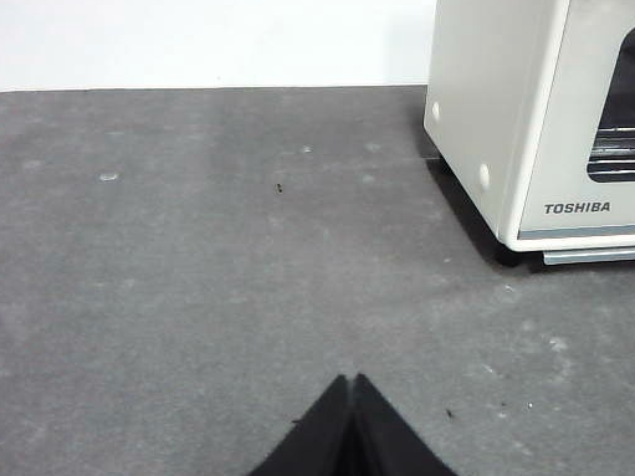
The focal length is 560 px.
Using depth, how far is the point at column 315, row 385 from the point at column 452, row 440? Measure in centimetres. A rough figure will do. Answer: 7
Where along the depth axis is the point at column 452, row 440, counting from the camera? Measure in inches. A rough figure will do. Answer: 10
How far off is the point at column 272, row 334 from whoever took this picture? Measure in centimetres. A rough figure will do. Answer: 32
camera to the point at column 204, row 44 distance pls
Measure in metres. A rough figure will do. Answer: 0.68
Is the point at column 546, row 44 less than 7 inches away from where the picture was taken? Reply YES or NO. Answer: NO
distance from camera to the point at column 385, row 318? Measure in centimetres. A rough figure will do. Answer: 33
